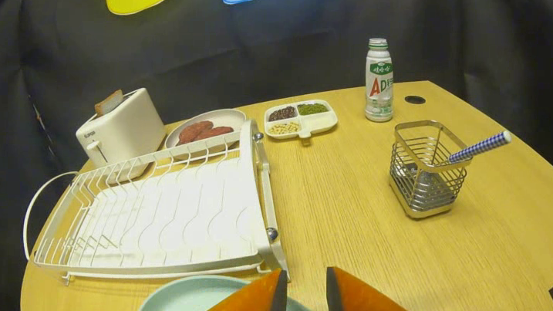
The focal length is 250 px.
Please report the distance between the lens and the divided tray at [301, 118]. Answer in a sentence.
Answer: The divided tray at [301, 118] sits about 55.0 cm away.
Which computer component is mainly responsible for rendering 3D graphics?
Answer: The GPU (graphics processing unit)
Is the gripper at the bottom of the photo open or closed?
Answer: Open, with a gap
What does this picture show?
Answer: A robot gripper's view of a wooden table holding a white dish rack, a toaster, dishes of food, a bottle and a small wire basket.
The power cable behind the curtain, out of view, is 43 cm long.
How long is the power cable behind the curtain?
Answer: It is 43 cm long.
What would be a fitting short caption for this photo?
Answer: Kitchen items on a wooden table
